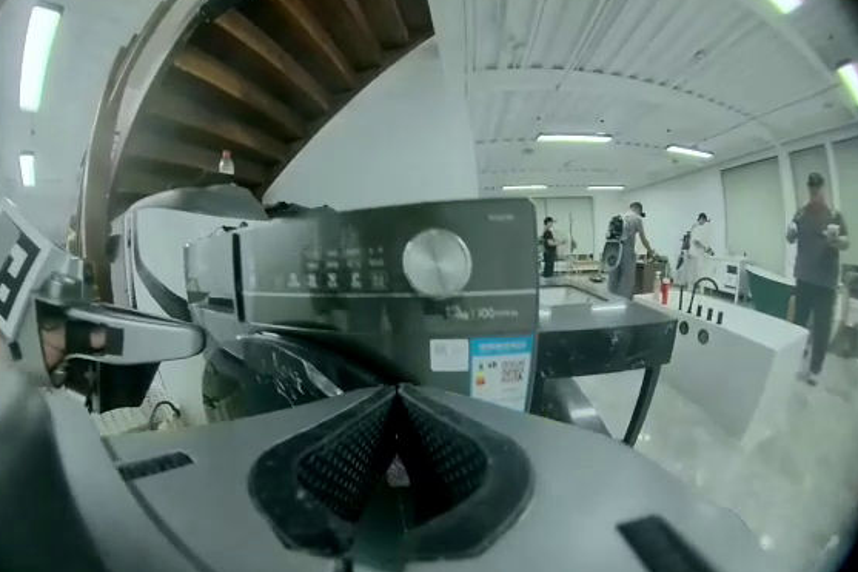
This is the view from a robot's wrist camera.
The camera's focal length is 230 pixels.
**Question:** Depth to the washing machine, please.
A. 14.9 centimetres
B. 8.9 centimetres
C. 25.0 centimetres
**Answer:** C

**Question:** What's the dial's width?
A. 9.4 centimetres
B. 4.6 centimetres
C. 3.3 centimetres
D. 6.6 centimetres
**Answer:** D

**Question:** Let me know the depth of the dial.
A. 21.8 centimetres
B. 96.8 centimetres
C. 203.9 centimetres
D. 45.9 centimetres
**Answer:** A

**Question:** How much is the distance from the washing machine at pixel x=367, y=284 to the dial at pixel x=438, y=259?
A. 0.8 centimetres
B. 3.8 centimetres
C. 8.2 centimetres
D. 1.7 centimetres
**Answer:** C

